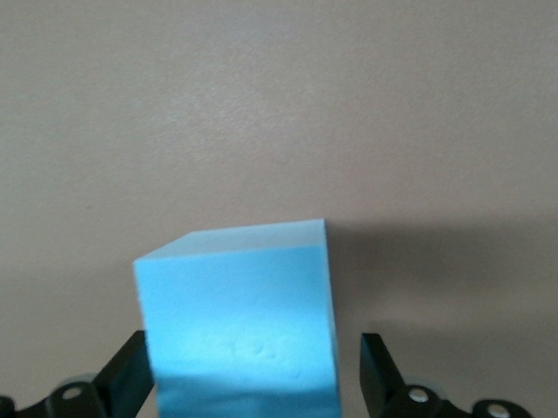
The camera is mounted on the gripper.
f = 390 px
The block at pixel x=240, y=342 has a depth from the camera of 4.8 inches.
The distance from the camera to the point at x=69, y=163 is 7.1 inches.
Between the point at x=69, y=163 and the block at pixel x=240, y=342, the distance is 4.8 inches.
